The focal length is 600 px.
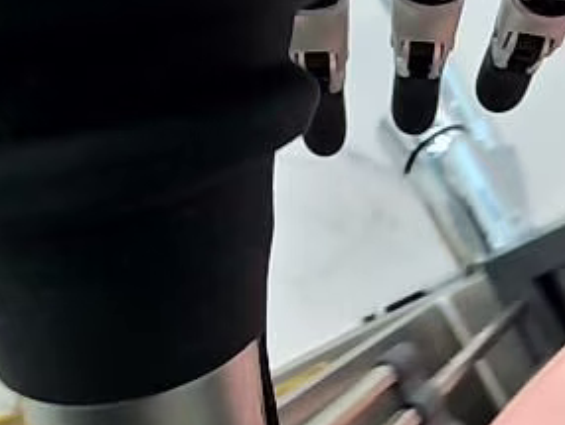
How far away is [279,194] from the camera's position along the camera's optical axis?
56.9 cm

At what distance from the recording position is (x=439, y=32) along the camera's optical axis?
0.506 ft

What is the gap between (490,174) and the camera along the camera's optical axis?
1.426 ft

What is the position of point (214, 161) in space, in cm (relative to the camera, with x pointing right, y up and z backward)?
(-0.5, 0.4, -5.0)

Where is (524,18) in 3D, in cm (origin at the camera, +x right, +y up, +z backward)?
(5.6, 4.5, -13.6)

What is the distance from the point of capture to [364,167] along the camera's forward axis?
1.654 ft

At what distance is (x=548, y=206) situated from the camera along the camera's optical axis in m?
0.411

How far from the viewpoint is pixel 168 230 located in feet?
0.169

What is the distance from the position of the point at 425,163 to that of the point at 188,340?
1.355 ft

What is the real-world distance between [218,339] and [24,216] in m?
0.020

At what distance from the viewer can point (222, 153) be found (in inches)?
1.98

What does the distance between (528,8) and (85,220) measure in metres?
0.118

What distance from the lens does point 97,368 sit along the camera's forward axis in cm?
5.5

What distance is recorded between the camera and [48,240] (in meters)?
0.049

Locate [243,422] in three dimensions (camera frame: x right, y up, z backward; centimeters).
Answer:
(-0.4, -2.2, -6.3)
